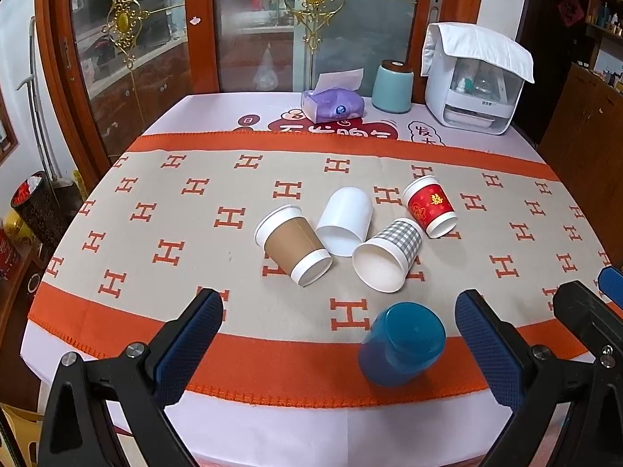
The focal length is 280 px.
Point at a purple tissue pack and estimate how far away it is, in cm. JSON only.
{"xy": [333, 104], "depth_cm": 62.4}
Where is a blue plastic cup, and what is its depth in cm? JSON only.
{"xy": [405, 340], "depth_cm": 20.2}
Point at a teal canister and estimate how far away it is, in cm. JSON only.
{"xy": [390, 92], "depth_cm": 68.1}
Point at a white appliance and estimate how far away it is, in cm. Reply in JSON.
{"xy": [475, 69], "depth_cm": 59.0}
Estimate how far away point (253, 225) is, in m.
0.402
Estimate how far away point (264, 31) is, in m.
0.673
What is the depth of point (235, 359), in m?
0.263
